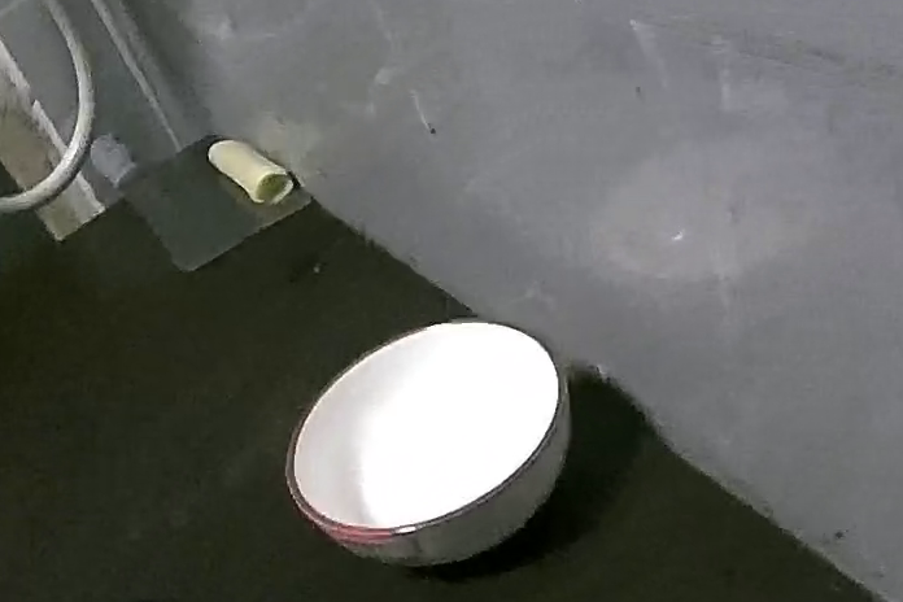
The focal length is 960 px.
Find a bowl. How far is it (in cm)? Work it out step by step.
Position in the image: (432, 449)
Edges: (340, 542), (539, 343)
Apparent size = √((539 - 340)² + (542 - 343)²) = 281 px
Real size ≈ 8.4 cm
Depth = focal length · real size / apparent size = 960 · 8.4 / 281 = 28.7 cm
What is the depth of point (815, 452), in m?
0.22
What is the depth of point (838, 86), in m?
0.14
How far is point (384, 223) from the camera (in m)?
0.42
